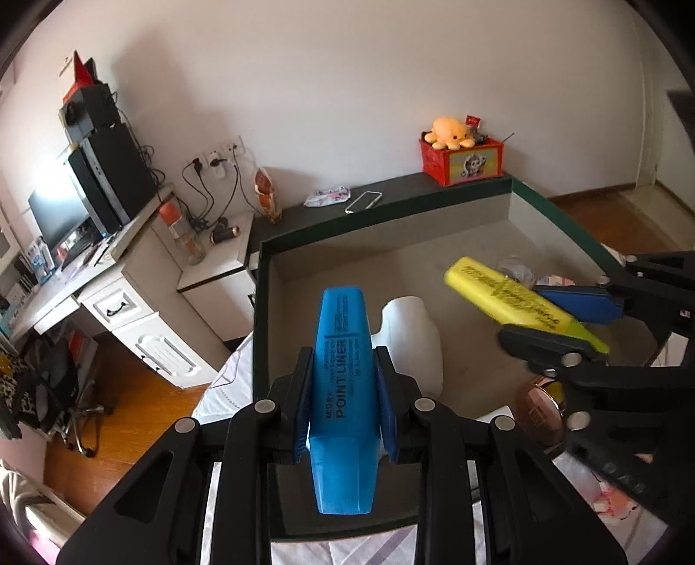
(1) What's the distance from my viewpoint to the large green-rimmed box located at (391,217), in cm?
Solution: 24
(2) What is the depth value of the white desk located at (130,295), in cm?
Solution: 63
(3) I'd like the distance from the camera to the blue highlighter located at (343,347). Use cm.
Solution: 11
